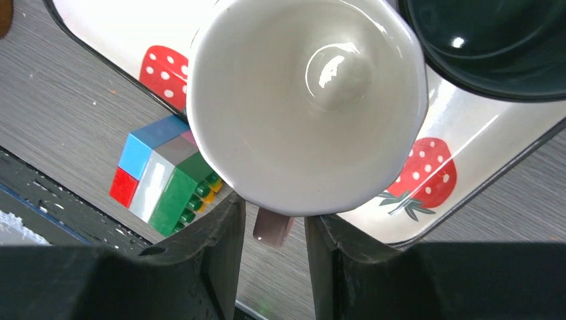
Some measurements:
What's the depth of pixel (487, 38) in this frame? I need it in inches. 6.2 inches
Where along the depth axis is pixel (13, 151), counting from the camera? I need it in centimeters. 34.2 centimeters
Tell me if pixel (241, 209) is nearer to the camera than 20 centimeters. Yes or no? Yes
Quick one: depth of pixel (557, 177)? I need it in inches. 7.1 inches
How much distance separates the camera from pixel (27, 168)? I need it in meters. 0.345 meters
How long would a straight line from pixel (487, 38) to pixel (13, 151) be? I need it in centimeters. 47.5 centimeters
